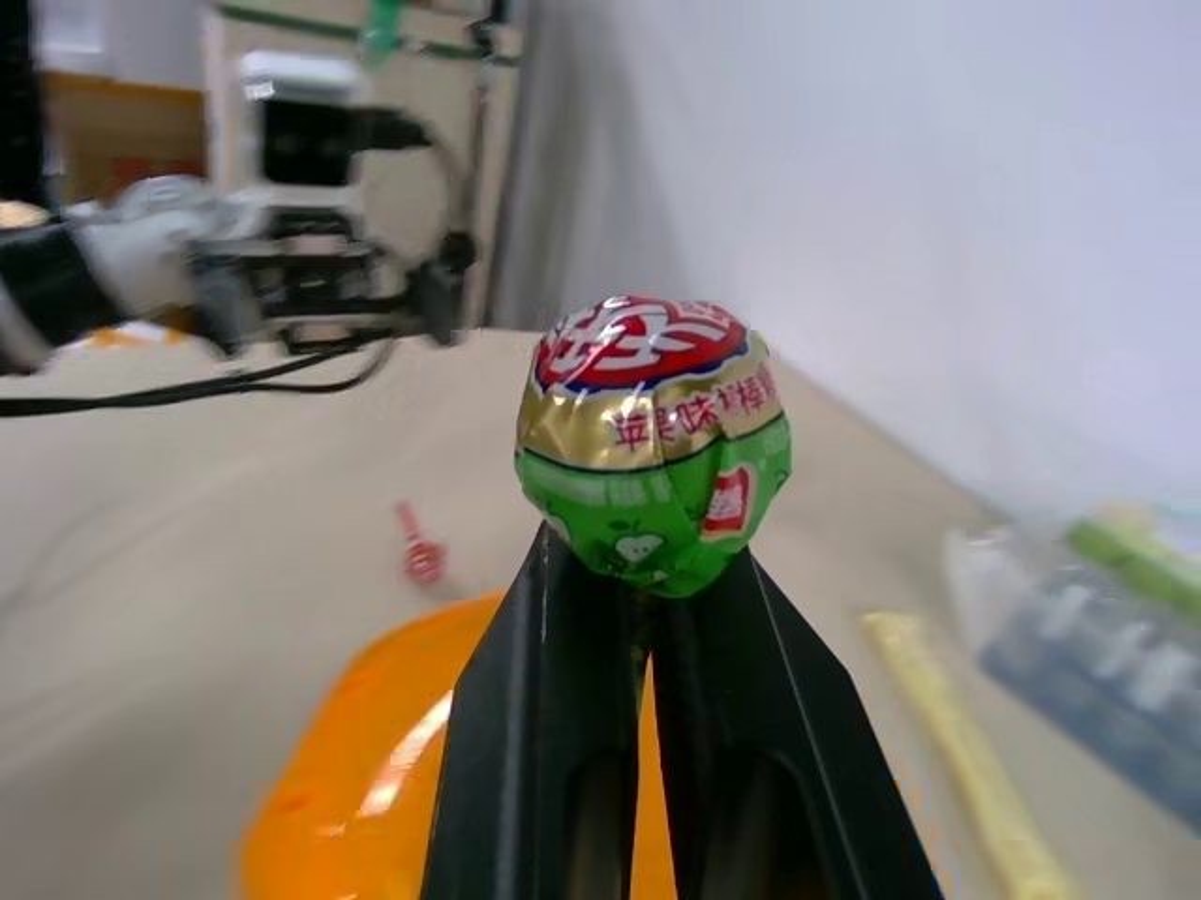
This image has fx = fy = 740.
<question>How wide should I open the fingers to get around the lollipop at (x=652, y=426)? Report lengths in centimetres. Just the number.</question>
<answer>2.6</answer>
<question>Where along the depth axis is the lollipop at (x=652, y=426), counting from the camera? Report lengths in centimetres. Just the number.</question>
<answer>6.3</answer>
